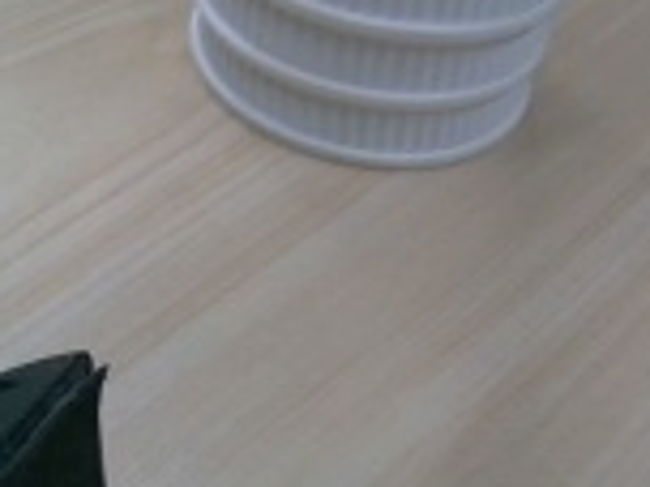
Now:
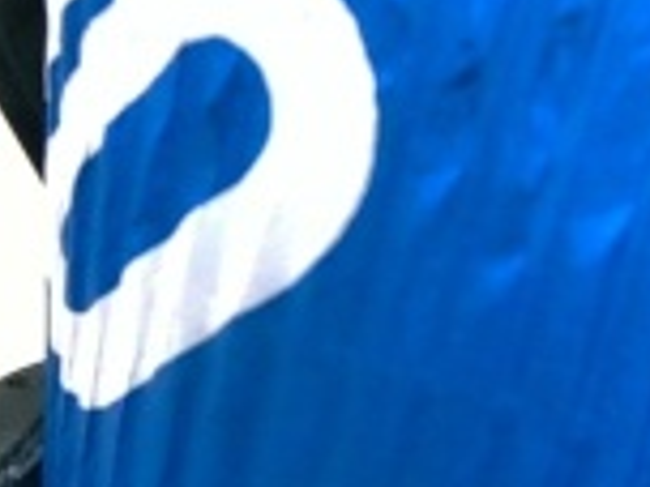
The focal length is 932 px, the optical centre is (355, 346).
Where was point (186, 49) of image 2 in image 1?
out of view
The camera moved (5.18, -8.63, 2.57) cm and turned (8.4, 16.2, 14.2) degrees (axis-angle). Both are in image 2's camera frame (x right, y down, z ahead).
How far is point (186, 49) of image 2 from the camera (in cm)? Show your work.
Match in image 1: out of view, so can't triangulate
Estimated depth ≈ 4.8 cm
